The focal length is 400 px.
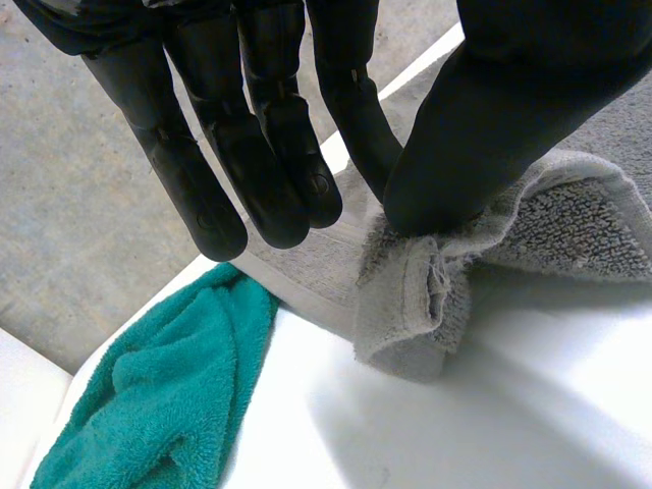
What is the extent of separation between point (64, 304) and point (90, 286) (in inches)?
1.77

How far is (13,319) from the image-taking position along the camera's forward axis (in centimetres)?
59.9

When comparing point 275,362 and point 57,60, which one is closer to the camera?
point 275,362

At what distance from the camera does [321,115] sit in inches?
28.11

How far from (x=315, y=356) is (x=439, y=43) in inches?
27.13

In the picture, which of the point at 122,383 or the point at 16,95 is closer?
the point at 122,383

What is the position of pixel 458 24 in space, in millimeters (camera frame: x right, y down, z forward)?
(249, -421, 748)

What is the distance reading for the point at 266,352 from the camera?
0.294m

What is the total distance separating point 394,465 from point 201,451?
10.6cm

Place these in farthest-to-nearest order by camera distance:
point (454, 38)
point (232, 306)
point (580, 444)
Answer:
point (454, 38) → point (232, 306) → point (580, 444)

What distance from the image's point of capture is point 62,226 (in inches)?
23.52

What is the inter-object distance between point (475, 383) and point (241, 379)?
15.6 centimetres

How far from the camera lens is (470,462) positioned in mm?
148

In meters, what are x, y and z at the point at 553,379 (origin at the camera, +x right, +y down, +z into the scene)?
(0.086, 0.050, 0.150)

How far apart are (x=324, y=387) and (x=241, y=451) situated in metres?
0.061

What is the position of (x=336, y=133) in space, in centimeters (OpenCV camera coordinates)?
(1.7, -20.0, 70.0)

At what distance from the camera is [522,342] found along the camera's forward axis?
0.170 meters

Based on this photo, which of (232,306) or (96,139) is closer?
(232,306)

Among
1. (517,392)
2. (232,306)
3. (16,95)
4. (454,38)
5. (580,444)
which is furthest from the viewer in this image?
(454,38)

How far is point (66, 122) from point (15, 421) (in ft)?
1.317

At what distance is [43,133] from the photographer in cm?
56.4

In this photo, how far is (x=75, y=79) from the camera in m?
0.566

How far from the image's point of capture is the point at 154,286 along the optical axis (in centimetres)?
66.6
